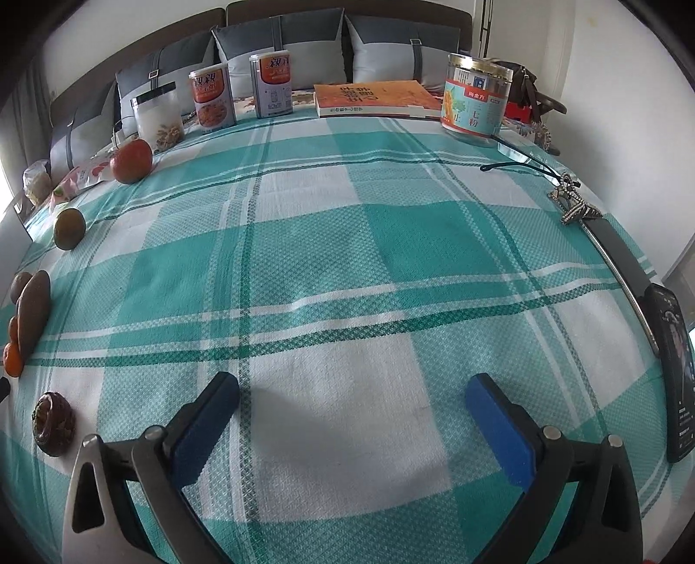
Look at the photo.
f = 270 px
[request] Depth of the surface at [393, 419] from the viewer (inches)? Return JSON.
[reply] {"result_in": 3.8}
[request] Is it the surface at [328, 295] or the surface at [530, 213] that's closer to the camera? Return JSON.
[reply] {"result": "surface at [328, 295]"}
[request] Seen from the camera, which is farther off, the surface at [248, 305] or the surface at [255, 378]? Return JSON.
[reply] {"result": "surface at [248, 305]"}
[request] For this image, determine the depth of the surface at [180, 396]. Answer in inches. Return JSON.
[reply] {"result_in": 3.9}
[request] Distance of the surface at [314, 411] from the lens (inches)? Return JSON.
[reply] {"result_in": 3.9}
